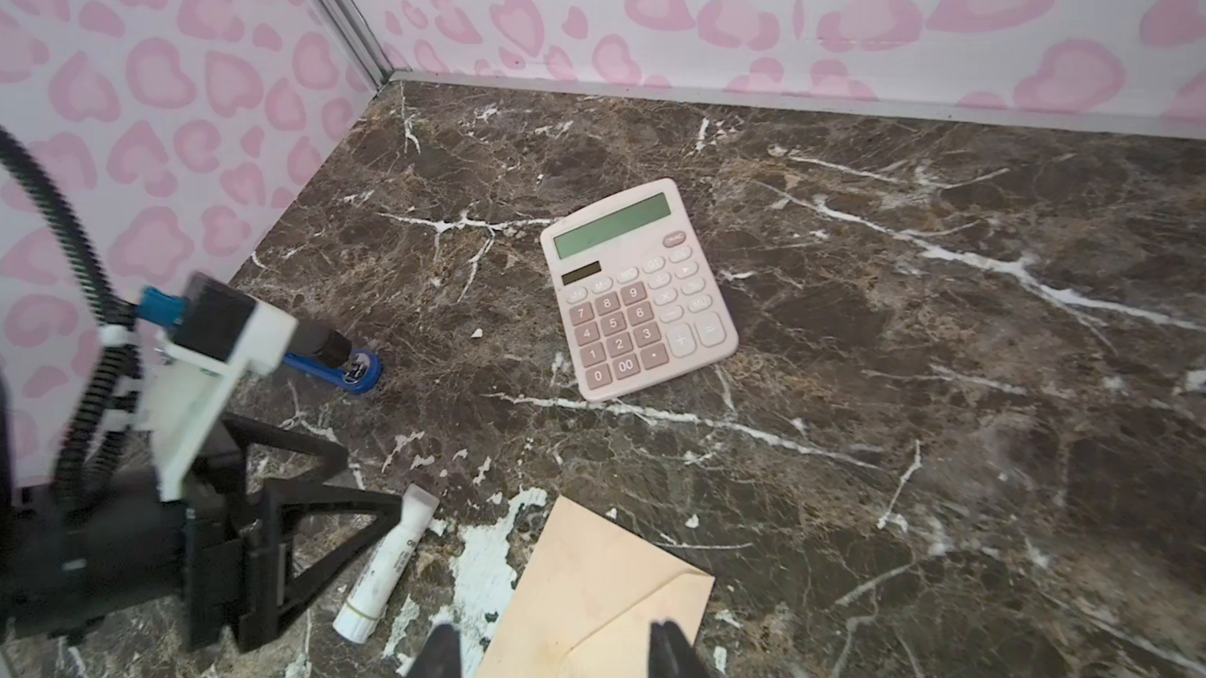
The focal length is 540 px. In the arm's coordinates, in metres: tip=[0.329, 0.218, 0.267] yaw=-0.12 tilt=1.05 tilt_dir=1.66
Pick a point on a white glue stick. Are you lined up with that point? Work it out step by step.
White glue stick: at (364, 606)
Where the gripper would land if lowered vertically: (708, 631)
Error right in the image ≈ -0.223 m
Error up in the image ≈ 0.017 m
Image right, in the arm's axes = (cos(yaw), sin(yaw)) = (cos(-0.12), sin(-0.12)) = (0.993, -0.120)
Image up, in the arm's axes = (-sin(yaw), cos(yaw)) = (0.120, 0.993)
Move = error right × image right + error up × image up = -0.223 × (0.993, -0.120) + 0.017 × (0.120, 0.993) = (-0.219, 0.044) m
Goal = tip + move = (0.329, 0.218) + (-0.219, 0.044) = (0.110, 0.262) m
Distance to move = √((-0.219)² + 0.044²) = 0.223 m
Lined up (within 0.02 m)? 0.223 ≥ 0.02, so no
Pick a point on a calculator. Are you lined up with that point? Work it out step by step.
Calculator: at (643, 309)
Where the gripper would land if lowered vertically: (708, 631)
Error right in the image ≈ -0.016 m
Error up in the image ≈ 0.197 m
Image right, in the arm's axes = (cos(yaw), sin(yaw)) = (cos(-0.12), sin(-0.12)) = (0.993, -0.120)
Image up, in the arm's axes = (-sin(yaw), cos(yaw)) = (0.120, 0.993)
Move = error right × image right + error up × image up = -0.016 × (0.993, -0.120) + 0.197 × (0.120, 0.993) = (0.008, 0.198) m
Goal = tip + move = (0.329, 0.218) + (0.008, 0.198) = (0.337, 0.416) m
Distance to move = √(0.008² + 0.198²) = 0.198 m
Lined up (within 0.02 m)? 0.198 ≥ 0.02, so no
